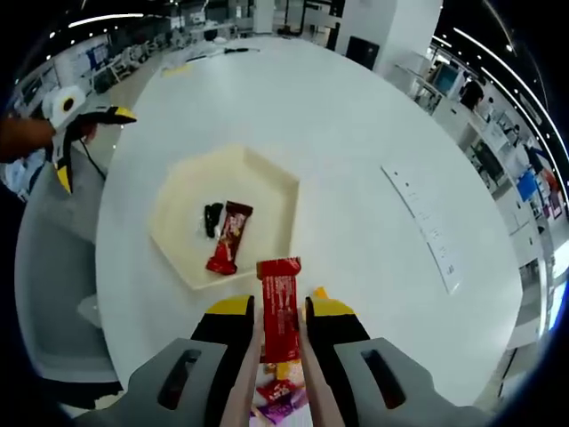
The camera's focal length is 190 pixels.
pixel 126,285 depth from viewpoint (millimeters) ... 195
nearer of pixel 300,102 and pixel 306,342 ... pixel 306,342
pixel 300,102 distance from pixel 140,124 (millimeters) ... 457
depth reading for pixel 163,189 (millimeters) ... 244
